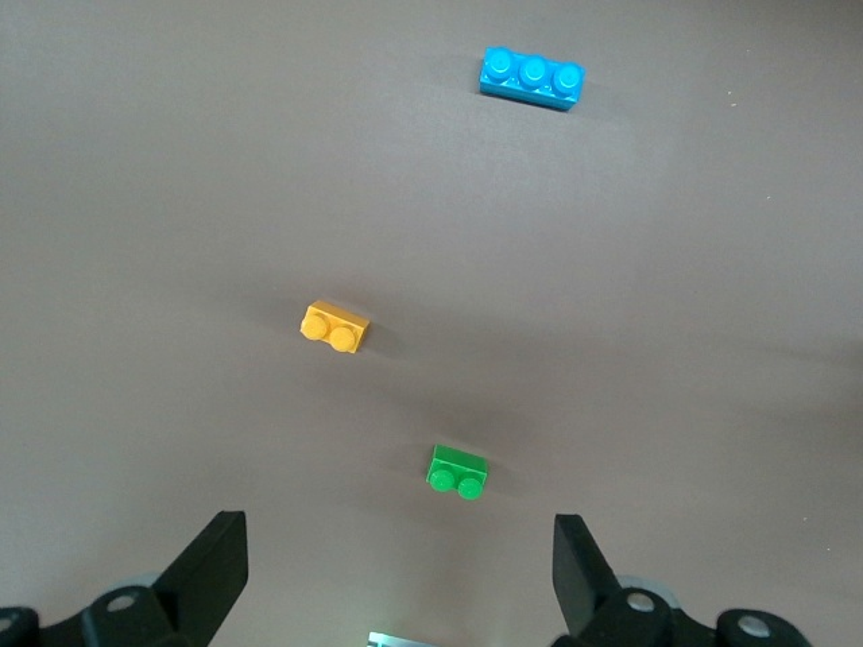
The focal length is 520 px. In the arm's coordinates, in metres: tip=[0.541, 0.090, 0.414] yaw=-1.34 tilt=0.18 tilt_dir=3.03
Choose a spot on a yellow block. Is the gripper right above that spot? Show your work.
Yellow block: at (331, 324)
Where the gripper would land: (449, 288)
Error right in the picture ≈ -0.123 m
Error up in the picture ≈ -0.030 m
Picture right, in the arm's axes = (cos(yaw), sin(yaw)) = (cos(-1.34), sin(-1.34)) = (0.229, -0.973)
Picture up, in the arm's axes = (-sin(yaw), cos(yaw)) = (0.973, 0.229)
Move = error right · picture right + error up · picture up = -0.123 · (0.229, -0.973) + (-0.030) · (0.973, 0.229) = (-0.057, 0.113) m
Target = tip + move = (0.541, 0.090) + (-0.057, 0.113) = (0.484, 0.203) m
Length of the move = √((-0.057)² + 0.113²) = 0.127 m
Lined up (within 0.02 m)? 0.127 ≥ 0.02, so no
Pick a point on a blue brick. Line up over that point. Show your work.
Blue brick: at (534, 80)
Where the gripper would land: (449, 288)
Error right in the picture ≈ 0.083 m
Error up in the picture ≈ 0.200 m
Picture right, in the arm's axes = (cos(yaw), sin(yaw)) = (cos(-1.34), sin(-1.34)) = (0.229, -0.973)
Picture up, in the arm's axes = (-sin(yaw), cos(yaw)) = (0.973, 0.229)
Move = error right · picture right + error up · picture up = 0.083 · (0.229, -0.973) + 0.200 · (0.973, 0.229) = (0.214, -0.035) m
Target = tip + move = (0.541, 0.090) + (0.214, -0.035) = (0.755, 0.055) m
Length of the move = √(0.214² + (-0.035)²) = 0.217 m
Lined up to begin with (within 0.02 m)? 0.217 ≥ 0.02, so no
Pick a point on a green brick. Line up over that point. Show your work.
Green brick: at (460, 471)
Where the gripper would land: (449, 288)
Error right in the picture ≈ 0.011 m
Error up in the picture ≈ -0.198 m
Picture right, in the arm's axes = (cos(yaw), sin(yaw)) = (cos(-1.34), sin(-1.34)) = (0.229, -0.973)
Picture up, in the arm's axes = (-sin(yaw), cos(yaw)) = (0.973, 0.229)
Move = error right · picture right + error up · picture up = 0.011 · (0.229, -0.973) + (-0.198) · (0.973, 0.229) = (-0.190, -0.056) m
Target = tip + move = (0.541, 0.090) + (-0.190, -0.056) = (0.351, 0.034) m
Length of the move = √((-0.190)² + (-0.056)²) = 0.198 m
Lined up to begin with (within 0.02 m)? 0.198 ≥ 0.02, so no
